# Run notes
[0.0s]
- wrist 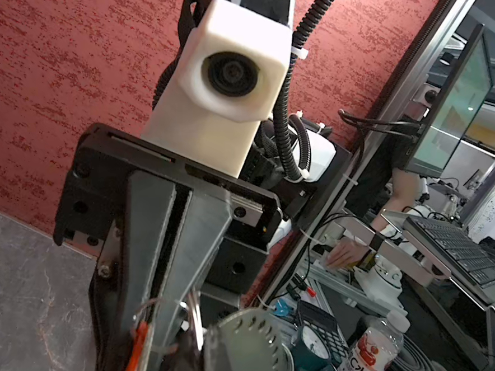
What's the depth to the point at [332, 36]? about 28.4 inches
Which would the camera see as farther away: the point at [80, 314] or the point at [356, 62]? the point at [356, 62]
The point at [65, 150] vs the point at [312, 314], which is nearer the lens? the point at [65, 150]
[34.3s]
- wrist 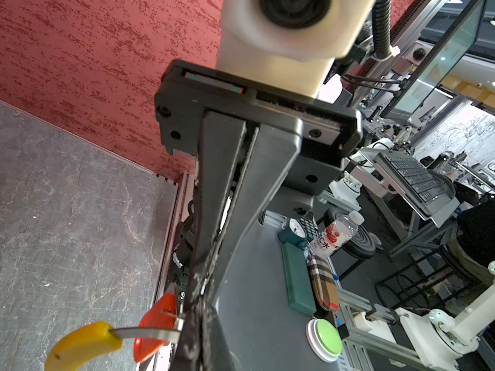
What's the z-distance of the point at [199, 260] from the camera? about 4.0 inches
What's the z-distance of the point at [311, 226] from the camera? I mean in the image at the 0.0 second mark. about 20.6 inches
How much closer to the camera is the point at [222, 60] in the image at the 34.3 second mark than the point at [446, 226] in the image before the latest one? 26.1 inches
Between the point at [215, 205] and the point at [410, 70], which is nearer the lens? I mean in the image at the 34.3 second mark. the point at [215, 205]
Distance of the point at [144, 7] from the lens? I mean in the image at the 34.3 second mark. about 21.8 inches
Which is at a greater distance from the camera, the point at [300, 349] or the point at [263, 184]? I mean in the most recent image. the point at [300, 349]
